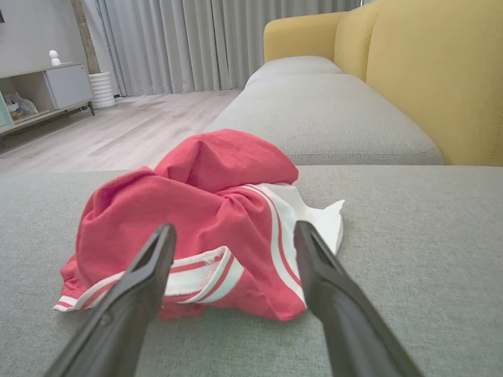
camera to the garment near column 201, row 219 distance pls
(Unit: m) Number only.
0.20
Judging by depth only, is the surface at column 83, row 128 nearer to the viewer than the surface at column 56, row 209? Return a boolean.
False
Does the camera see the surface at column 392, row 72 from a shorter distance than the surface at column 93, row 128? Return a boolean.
True
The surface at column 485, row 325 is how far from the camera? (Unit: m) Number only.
0.19
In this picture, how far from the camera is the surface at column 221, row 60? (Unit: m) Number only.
3.55
